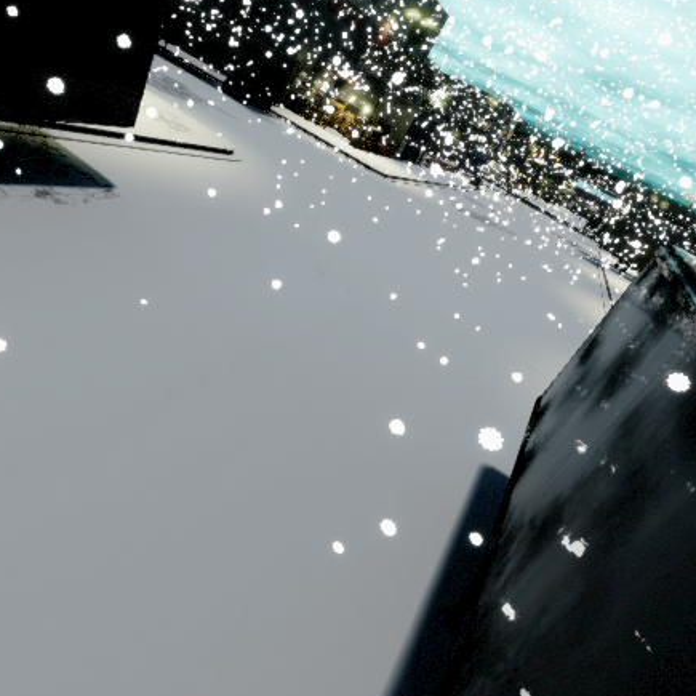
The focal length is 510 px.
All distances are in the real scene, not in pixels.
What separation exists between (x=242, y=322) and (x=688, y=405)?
22.3ft

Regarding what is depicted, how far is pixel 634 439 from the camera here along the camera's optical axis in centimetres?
339

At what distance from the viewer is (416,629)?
5483mm

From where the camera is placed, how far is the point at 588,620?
2.54 m

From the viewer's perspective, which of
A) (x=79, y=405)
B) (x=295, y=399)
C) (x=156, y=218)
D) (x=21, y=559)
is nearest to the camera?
(x=21, y=559)

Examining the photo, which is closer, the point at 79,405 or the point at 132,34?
the point at 79,405

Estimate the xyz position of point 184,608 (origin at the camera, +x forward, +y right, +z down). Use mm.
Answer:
(4430, -1359, 2111)

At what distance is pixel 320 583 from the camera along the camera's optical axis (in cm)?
533

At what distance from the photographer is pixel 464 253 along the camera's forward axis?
23459 mm

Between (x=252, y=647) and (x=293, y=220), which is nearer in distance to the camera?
(x=252, y=647)

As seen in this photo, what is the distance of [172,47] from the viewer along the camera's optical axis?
3926cm

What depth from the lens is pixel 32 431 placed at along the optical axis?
4.96 meters

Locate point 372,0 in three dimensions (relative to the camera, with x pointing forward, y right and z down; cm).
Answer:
(4070, 209, -2978)

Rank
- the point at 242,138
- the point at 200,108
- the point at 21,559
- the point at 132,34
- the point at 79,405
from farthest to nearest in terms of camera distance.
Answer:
1. the point at 200,108
2. the point at 242,138
3. the point at 132,34
4. the point at 79,405
5. the point at 21,559

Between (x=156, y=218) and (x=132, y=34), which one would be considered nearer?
(x=132, y=34)

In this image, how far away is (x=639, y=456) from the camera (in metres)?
3.15

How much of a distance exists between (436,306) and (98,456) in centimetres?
1101

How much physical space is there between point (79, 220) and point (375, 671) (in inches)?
323

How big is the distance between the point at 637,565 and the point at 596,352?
14.0 feet

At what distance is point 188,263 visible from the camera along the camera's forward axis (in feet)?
31.0

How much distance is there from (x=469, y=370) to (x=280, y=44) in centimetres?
3620

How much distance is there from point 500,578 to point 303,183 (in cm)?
1824

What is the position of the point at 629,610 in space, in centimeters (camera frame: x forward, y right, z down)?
(227, 111, 102)
